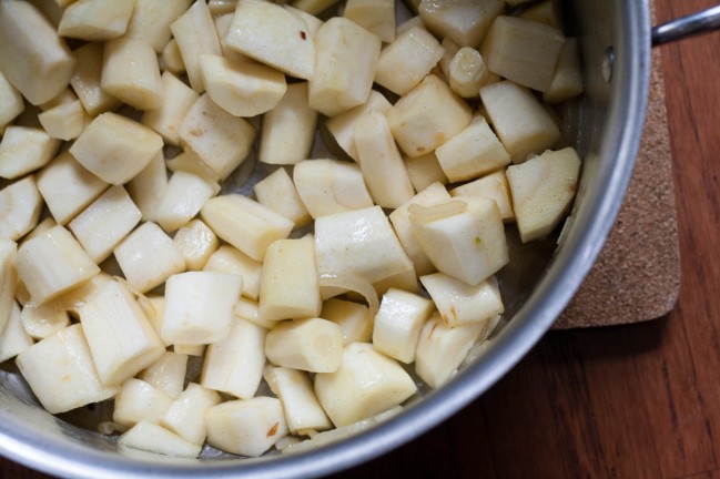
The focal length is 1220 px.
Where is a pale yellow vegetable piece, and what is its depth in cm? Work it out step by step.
Position in the image: (62, 372)
Opposite edges: (33, 345), (98, 401)
Apparent span = sqrt((98 - 33)^2 + (401 - 345)^2) = 86 px
Real span ≈ 3.0 cm
Depth = focal length * real span / apparent span = 1220 * 3.0 / 86 = 42.6 cm
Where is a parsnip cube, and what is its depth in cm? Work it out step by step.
Position in the image: (119, 334)
Opposite edges: (104, 286), (131, 376)
Apparent span = sqrt((131 - 104)^2 + (376 - 286)^2) = 94 px
Real span ≈ 3.3 cm
Depth = focal length * real span / apparent span = 1220 * 3.3 / 94 = 42.8 cm
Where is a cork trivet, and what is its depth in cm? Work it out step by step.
Position in the image: (637, 237)
Opposite edges: (615, 324), (659, 53)
Apparent span = sqrt((659 - 615)^2 + (324 - 53)^2) = 275 px
Real span ≈ 10.0 cm
Depth = focal length * real span / apparent span = 1220 * 10.0 / 275 = 44.4 cm
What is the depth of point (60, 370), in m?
0.428
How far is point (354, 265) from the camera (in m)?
0.429
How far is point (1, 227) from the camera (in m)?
0.448
